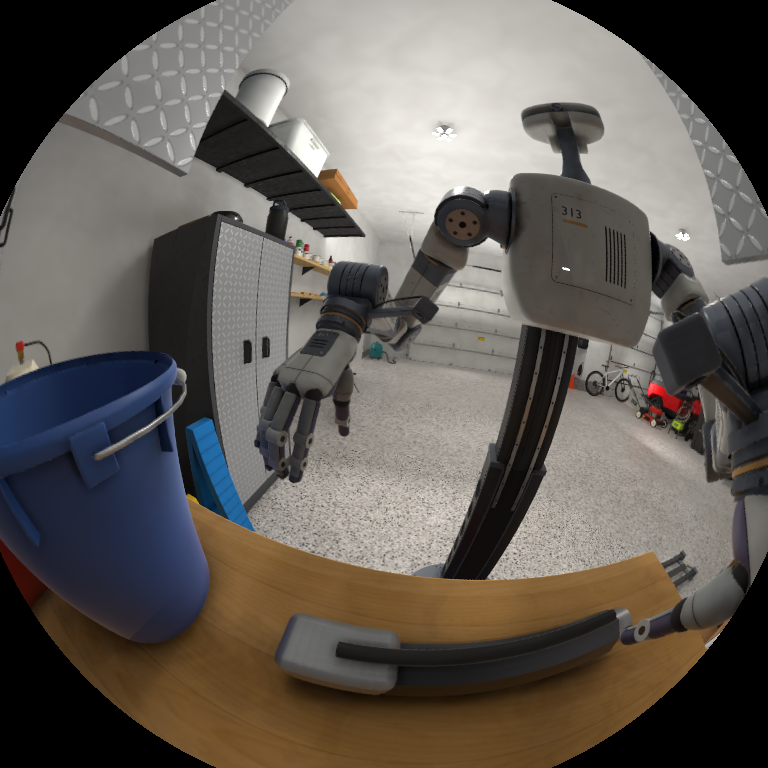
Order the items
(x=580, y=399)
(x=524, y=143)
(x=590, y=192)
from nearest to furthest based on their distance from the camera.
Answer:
(x=590, y=192)
(x=524, y=143)
(x=580, y=399)

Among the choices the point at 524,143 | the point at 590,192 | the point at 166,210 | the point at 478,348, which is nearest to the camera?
the point at 590,192

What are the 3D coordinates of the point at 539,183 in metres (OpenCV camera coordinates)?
(0.249, -0.322, 0.259)

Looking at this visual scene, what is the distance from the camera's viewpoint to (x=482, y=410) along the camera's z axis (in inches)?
143.44

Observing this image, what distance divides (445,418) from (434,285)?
2922 millimetres

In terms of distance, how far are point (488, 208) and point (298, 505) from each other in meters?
1.768

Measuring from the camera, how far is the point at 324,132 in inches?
69.26

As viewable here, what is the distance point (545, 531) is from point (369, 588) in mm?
1756

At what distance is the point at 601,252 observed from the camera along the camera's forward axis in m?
0.246

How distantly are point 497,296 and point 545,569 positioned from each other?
22.136 feet

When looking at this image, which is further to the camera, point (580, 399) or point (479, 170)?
point (580, 399)

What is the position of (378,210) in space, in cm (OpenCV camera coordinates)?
(-11.0, -345.7, 421.3)

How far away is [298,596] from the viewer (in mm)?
214

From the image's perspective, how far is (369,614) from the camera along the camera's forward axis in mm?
205

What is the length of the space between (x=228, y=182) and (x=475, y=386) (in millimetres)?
5136

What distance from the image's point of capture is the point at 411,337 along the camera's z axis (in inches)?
24.66

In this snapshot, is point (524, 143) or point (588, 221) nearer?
point (588, 221)

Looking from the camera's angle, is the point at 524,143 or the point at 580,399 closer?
the point at 524,143

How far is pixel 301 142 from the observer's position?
1.092 metres

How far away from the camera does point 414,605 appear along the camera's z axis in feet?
0.722

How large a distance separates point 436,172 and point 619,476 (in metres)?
4.451

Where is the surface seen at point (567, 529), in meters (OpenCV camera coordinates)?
(1.344, 1.065, 1.286)

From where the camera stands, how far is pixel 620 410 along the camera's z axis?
14.129 feet
